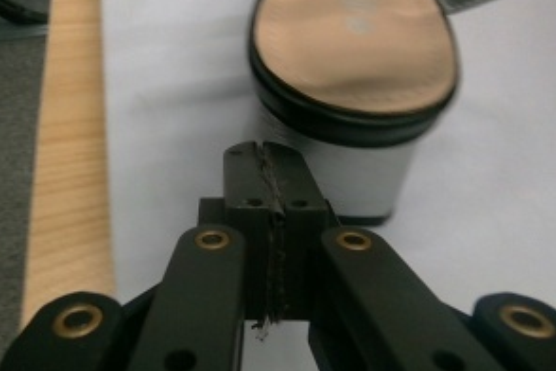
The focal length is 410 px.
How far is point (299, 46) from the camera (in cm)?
9.9
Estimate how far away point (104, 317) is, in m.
0.060
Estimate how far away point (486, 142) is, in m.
0.149
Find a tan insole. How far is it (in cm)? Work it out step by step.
Pixel: (354, 38)
Edges: (254, 35), (451, 35)
Span in the image = 451 - 254 = 197 px
Physical span: about 4.9 cm
Distance = focal length * physical span / span in the image = 410 * 4.9 / 197 = 10.2 cm
